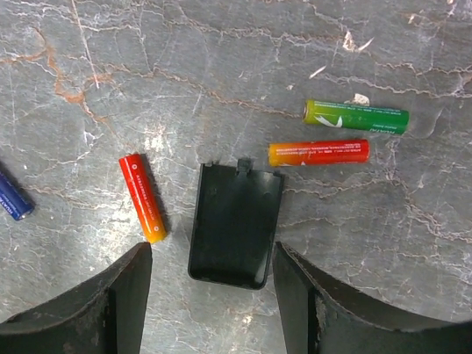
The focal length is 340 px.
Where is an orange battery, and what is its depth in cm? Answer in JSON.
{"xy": [132, 166], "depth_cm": 16.0}
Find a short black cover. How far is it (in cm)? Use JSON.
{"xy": [238, 205], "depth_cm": 16.3}
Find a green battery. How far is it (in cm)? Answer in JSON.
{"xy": [335, 115], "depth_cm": 14.4}
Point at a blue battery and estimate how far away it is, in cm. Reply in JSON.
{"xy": [16, 204], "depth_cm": 17.1}
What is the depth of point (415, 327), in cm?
6.2
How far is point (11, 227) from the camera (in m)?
0.184
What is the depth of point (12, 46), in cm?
16.6
